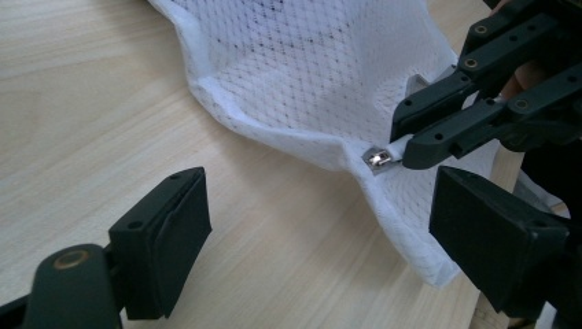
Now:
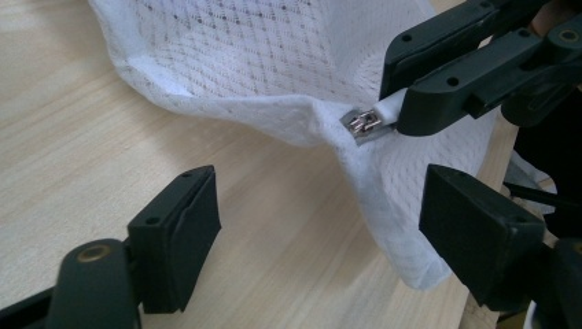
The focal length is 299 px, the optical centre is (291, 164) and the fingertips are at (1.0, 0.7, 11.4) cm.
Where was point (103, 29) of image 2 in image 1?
[184, 56]
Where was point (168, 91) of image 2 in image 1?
[229, 113]
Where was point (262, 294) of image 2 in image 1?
[303, 276]
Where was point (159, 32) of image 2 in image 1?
[223, 58]
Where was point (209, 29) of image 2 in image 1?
[259, 56]
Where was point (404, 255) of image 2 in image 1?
[417, 256]
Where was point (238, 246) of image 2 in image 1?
[283, 235]
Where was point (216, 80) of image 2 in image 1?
[264, 100]
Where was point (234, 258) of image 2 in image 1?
[279, 245]
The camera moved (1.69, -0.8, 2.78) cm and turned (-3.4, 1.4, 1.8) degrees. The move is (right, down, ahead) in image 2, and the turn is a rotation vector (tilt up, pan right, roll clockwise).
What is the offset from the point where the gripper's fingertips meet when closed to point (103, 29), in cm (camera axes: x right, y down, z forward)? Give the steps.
Same point in image 1: (184, 56)
Lens distortion: small
Corrected for the turn = (184, 56) rotated by (3.4, -1.4, -1.8) degrees = (169, 38)
Disparity in x = 169 - 103 = 66 px
Pixels from centre = 169 - 291 = -122 px
Depth = (focal length × move right - pixels from centre × move ahead) / disparity = (299 × 1.69 - (-122) × 2.78) / 66 = (505.31 - (-339.16)) / 66 = 844.47 / 66 = 12.8 cm
Right of the camera = (x - centre x) × depth / focal length = (103 - 291) × 12.8 / 299 = -8.0 cm
Down from the camera = (y - centre y) × depth / focal length = (29 - 164) × 12.8 / 299 = -5.8 cm
From the fingertips = (right, down, depth) - fingertips = (-8.0, -5.8, 12.8) - (1.0, 0.7, 11.4) = (-9.0, -6.5, 1.4) cm
If I closed now, would that point be between the fingertips? no
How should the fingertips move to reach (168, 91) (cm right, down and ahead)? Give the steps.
Same point in image 1: (229, 113)
Lens distortion: small
Corrected for the turn = (229, 113) rotated by (3.4, -1.4, -1.8) degrees = (219, 96)
Disparity in x = 219 - 168 = 51 px
Pixels from centre = 219 - 291 = -72 px
Depth = (focal length × move right - pixels from centre × move ahead) / disparity = (299 × 1.69 - (-72) × 2.78) / 51 = (505.31 - (-200.16)) / 51 = 705.47 / 51 = 13.8 cm
Right of the camera = (x - centre x) × depth / focal length = (168 - 291) × 13.8 / 299 = -5.7 cm
Down from the camera = (y - centre y) × depth / focal length = (91 - 164) × 13.8 / 299 = -3.4 cm
From the fingertips = (right, down, depth) - fingertips = (-5.7, -3.4, 13.8) - (1.0, 0.7, 11.4) = (-6.7, -4.1, 2.4) cm
If I closed now, would that point be between the fingertips? no
